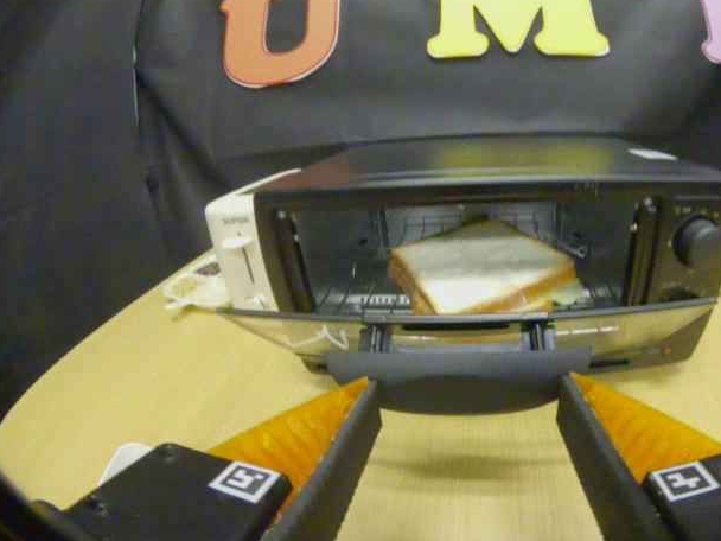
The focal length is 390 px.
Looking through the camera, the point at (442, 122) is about 60.9 cm away.
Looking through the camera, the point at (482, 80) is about 57.1 cm away.
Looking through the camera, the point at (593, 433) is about 9.0 cm away.
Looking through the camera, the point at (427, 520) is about 18.1 cm away.
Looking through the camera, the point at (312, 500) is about 8.1 cm away.
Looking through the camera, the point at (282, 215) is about 25.9 cm away.
